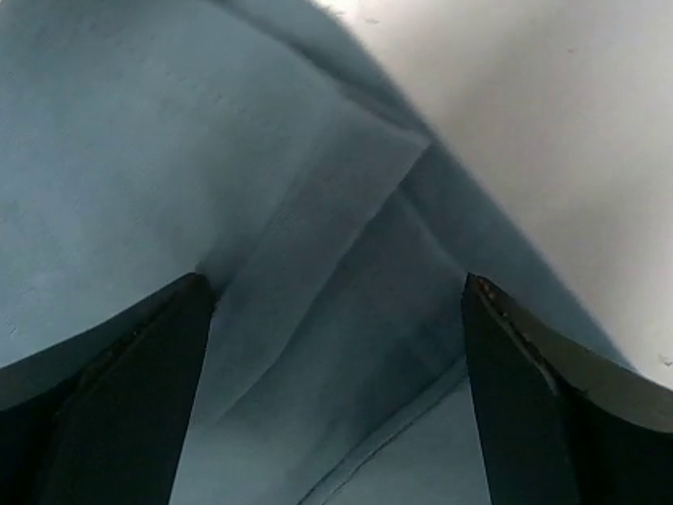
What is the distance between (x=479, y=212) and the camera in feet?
0.489

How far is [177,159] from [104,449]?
7.2 cm

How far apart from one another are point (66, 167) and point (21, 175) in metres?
0.011

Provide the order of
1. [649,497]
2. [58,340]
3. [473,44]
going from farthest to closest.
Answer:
1. [58,340]
2. [473,44]
3. [649,497]

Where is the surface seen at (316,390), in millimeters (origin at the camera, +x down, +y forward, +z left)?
(35, 163, 5)

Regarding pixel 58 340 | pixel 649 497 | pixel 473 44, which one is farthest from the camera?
pixel 58 340

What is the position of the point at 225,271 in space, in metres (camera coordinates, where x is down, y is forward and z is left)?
(0.004, 0.151, 0.026)

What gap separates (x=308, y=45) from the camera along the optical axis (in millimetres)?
139

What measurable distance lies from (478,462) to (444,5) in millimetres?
116

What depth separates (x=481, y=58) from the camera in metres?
0.139

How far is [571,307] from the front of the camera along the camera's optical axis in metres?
0.156

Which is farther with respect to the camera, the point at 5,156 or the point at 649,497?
the point at 5,156

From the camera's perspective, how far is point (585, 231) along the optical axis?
15.1cm

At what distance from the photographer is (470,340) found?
14.4 cm

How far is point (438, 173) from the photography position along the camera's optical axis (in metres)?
0.147

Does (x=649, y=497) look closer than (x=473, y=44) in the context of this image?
Yes

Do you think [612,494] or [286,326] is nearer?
[612,494]

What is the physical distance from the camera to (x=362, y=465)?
169mm

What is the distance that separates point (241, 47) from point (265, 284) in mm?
55

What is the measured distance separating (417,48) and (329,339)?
73 mm

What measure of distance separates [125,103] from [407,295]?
80mm

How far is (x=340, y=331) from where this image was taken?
15.8 cm

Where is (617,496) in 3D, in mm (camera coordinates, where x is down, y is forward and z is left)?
(25, 64, -29)
